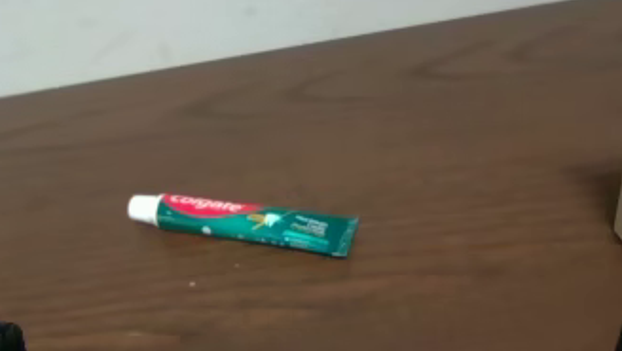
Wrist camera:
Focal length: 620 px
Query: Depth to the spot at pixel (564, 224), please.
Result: 36.3 cm
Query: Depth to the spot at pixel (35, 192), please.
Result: 46.0 cm
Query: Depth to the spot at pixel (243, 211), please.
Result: 38.1 cm
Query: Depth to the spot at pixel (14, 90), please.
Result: 60.7 cm
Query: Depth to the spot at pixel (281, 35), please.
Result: 61.1 cm
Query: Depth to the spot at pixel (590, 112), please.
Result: 45.5 cm
